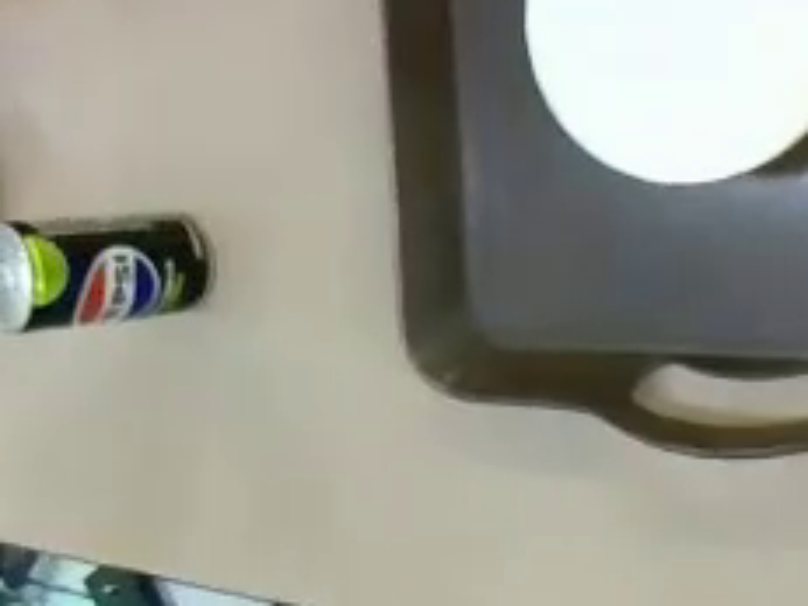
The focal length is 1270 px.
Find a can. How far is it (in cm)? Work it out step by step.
Location: (113, 267)
Edge pixels: (86, 223), (88, 325)
Apparent size = sqrt((88 - 86)**2 + (325 - 223)**2) = 102 px
Actual size ~ 4.7 cm
Depth = focal length * actual size / apparent size = 1270 * 4.7 / 102 = 58.5 cm
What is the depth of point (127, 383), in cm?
68.3
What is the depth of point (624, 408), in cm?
47.2
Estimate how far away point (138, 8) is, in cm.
62.4
